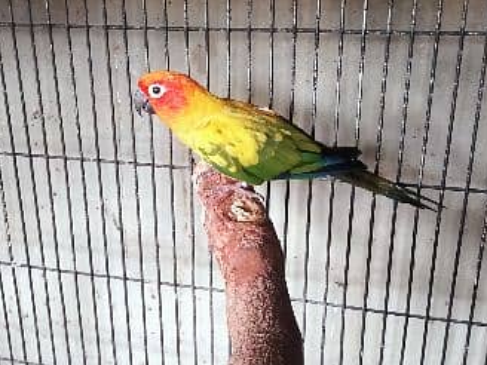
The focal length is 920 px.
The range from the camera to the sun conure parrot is 0.79m.
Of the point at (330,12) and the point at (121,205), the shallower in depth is the point at (330,12).
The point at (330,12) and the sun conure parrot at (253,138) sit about 0.17m from each other.
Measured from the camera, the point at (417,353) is 1.00m away.
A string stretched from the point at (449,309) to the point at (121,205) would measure 0.38m.
